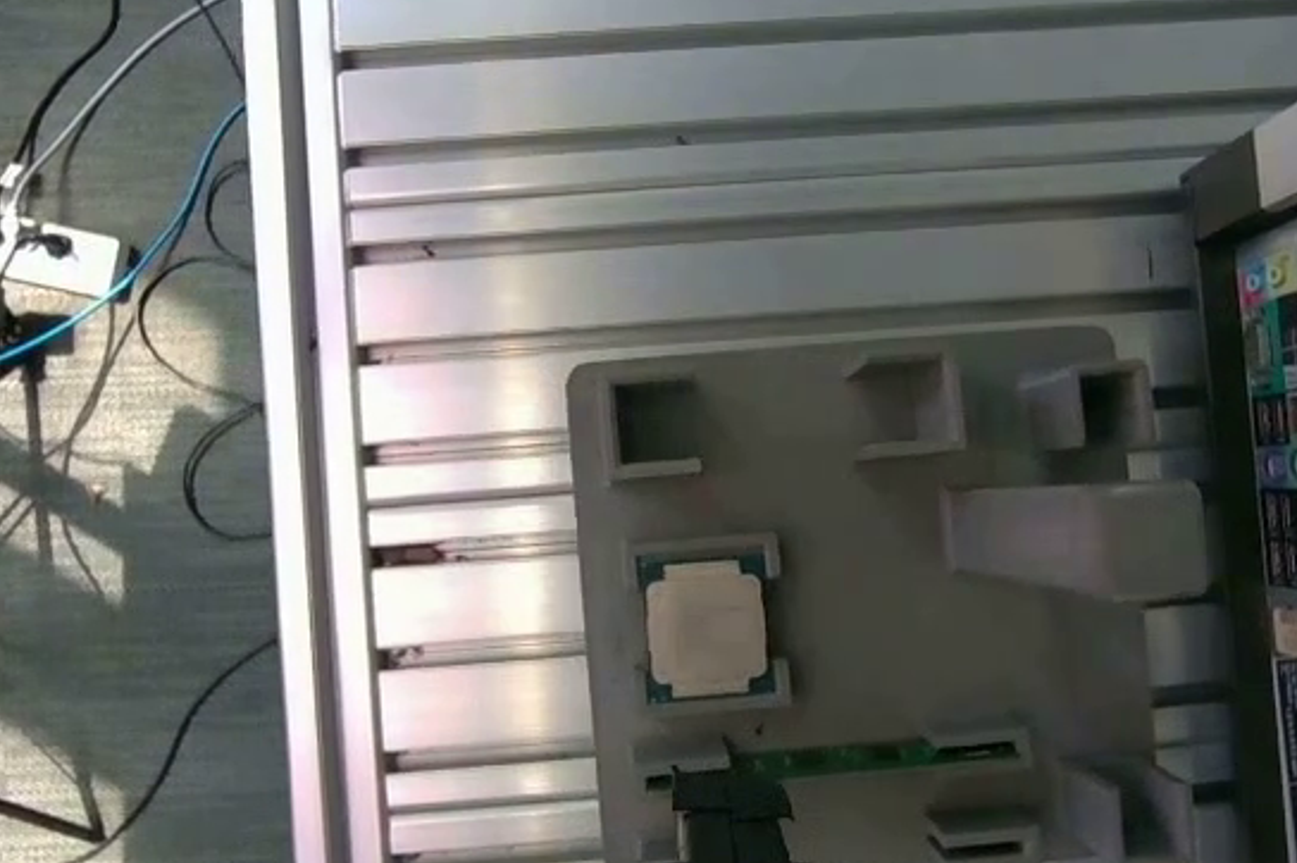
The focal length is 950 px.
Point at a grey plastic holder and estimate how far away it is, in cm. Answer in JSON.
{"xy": [1093, 404], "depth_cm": 34.9}
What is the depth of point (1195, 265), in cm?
36.3
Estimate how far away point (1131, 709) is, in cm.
36.5
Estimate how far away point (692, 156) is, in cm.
37.6
